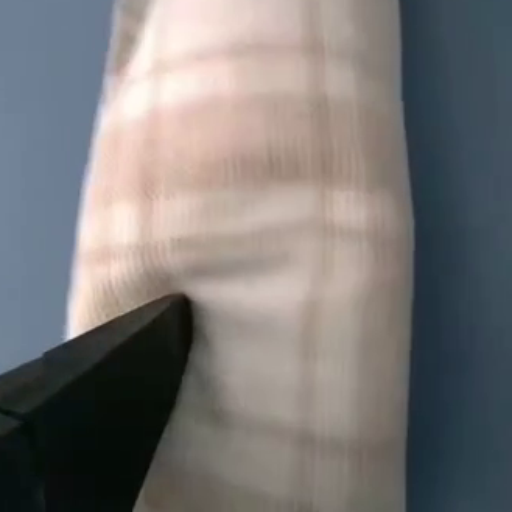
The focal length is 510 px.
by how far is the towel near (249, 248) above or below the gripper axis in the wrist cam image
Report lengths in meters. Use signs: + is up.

0.017

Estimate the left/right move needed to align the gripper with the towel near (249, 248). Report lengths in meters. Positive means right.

-0.026

